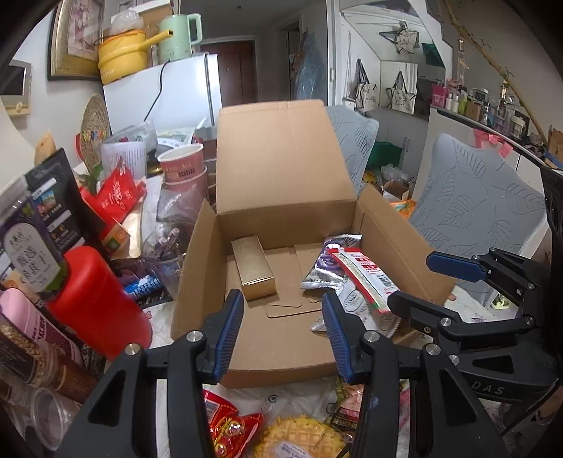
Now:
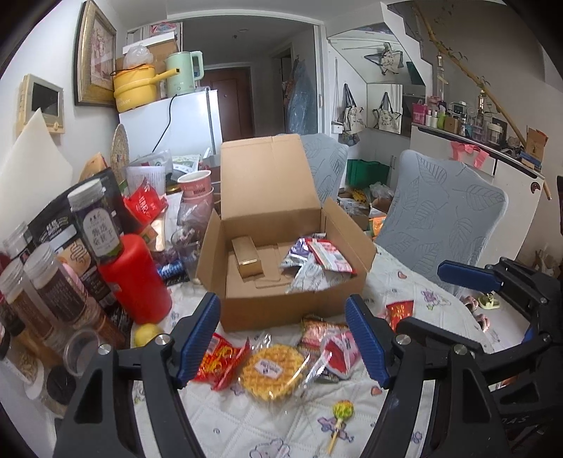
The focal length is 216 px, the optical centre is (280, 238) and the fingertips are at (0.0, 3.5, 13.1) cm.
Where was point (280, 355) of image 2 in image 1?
[310, 436]
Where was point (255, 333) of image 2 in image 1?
[269, 391]
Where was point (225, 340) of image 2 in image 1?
[228, 404]
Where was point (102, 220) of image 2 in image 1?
[27, 242]
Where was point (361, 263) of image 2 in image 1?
[425, 296]
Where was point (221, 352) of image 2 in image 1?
[223, 426]
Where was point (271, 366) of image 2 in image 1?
[298, 454]
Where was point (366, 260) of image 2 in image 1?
[434, 293]
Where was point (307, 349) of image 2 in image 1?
[347, 423]
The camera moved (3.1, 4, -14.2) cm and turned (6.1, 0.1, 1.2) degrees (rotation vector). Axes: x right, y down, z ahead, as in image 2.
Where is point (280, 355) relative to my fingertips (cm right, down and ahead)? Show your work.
Match in image 1: (310, 436)
Lens distortion: too large to triangulate
Depth by eye: about 25.3 cm
Right of the camera: about 0.0 cm
Down from the camera: about 15.2 cm
From the fingertips = (right, down, depth) - fingertips = (0.0, 15.2, 25.3) - (0.0, 3.5, 13.1) = (0.0, 11.7, 12.2) cm
Between the fingers? no
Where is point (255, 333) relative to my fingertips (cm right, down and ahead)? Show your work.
Match in image 1: (269, 391)
Lens distortion: too large to triangulate
Depth by eye: about 32.0 cm
Right of the camera: about -3.9 cm
Down from the camera: about 15.2 cm
From the fingertips = (right, down, depth) - fingertips = (-3.9, 15.2, 32.0) - (0.0, 3.5, 13.1) = (-3.9, 11.7, 18.9) cm
Between the fingers? no
